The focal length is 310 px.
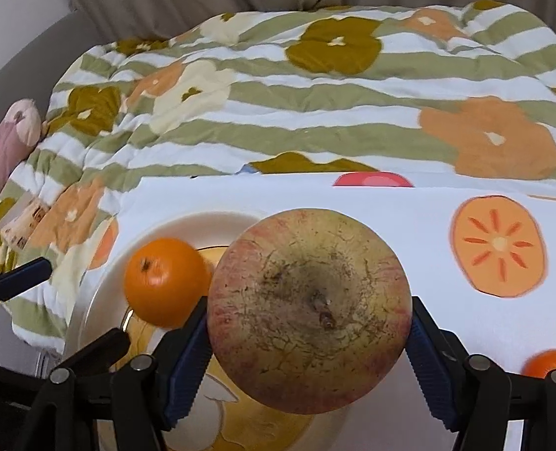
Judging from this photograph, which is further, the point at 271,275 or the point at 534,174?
the point at 534,174

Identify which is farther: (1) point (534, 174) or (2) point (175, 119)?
(2) point (175, 119)

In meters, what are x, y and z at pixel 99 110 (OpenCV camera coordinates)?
(-0.575, -0.356, 0.794)

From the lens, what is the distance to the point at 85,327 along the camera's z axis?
189mm

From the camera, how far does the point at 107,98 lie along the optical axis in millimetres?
815

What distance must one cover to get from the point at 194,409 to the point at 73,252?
1.800ft

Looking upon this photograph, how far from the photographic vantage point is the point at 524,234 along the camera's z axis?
0.173 metres

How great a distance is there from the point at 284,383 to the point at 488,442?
0.055 meters

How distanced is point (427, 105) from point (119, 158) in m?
0.725

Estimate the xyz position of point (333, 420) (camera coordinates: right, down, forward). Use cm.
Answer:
(3.0, 11.5, 15.0)

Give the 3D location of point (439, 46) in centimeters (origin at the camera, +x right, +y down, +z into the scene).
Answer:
(37.1, -42.9, 55.4)

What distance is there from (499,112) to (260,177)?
50.7 cm

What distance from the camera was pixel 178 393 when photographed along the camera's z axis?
0.223 feet

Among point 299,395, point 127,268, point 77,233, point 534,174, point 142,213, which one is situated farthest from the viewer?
point 77,233

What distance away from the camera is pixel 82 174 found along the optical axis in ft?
2.347

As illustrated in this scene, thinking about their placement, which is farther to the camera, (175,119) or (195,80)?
(195,80)

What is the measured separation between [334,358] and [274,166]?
49.2 cm

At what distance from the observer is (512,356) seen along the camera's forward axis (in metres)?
0.135

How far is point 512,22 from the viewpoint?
52.8 centimetres

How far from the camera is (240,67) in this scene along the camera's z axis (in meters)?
0.721

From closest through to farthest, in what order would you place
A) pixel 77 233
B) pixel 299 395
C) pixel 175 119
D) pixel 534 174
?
pixel 299 395 < pixel 534 174 < pixel 77 233 < pixel 175 119

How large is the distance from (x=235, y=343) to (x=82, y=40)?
154.9cm

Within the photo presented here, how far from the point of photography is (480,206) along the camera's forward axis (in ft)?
0.645
